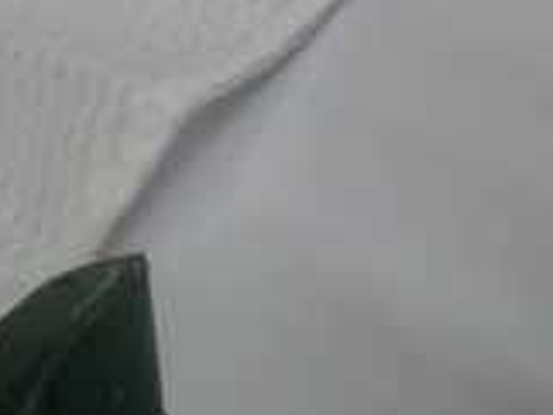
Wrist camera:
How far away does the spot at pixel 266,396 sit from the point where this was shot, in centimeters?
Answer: That's 13.6 centimeters.
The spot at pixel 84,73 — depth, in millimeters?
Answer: Its depth is about 189 millimeters.
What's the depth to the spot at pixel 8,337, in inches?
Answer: The spot at pixel 8,337 sits about 3.1 inches away.
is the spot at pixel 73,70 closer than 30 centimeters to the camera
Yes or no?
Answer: yes
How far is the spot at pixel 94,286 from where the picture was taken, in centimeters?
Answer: The camera is 9.0 centimeters from the spot at pixel 94,286.
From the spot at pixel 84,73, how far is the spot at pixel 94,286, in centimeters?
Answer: About 10.9 centimeters, straight-line.
